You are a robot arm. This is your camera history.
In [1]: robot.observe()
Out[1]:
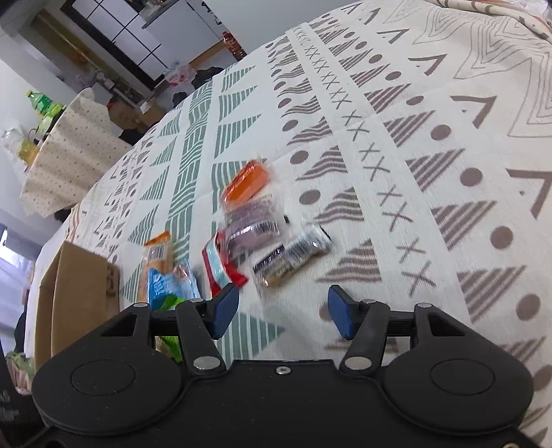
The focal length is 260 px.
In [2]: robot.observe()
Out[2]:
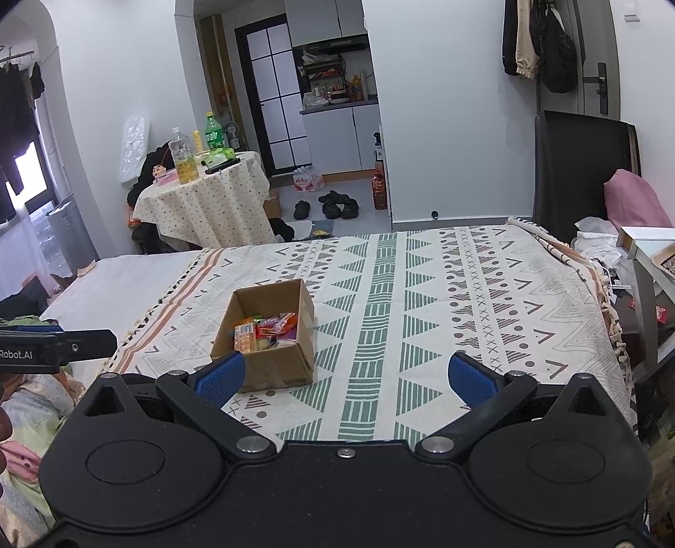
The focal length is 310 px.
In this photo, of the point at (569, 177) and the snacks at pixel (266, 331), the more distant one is the point at (569, 177).
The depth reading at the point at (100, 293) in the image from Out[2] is 94.6 cm.
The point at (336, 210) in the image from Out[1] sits 18.4 cm from the camera.
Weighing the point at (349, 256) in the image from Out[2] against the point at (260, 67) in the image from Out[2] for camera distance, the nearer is the point at (349, 256) in the image from Out[2].
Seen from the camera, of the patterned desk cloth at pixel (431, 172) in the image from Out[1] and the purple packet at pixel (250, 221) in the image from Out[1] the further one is the purple packet.
